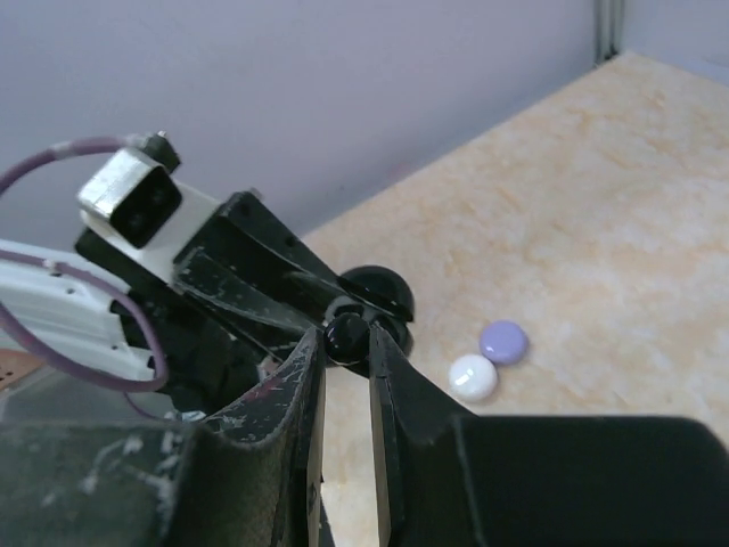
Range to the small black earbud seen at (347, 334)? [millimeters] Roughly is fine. roughly 142 millimeters
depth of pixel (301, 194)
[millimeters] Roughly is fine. roughly 766 millimeters
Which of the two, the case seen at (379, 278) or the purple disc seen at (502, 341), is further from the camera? the purple disc
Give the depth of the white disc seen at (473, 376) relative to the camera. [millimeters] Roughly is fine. roughly 457 millimeters
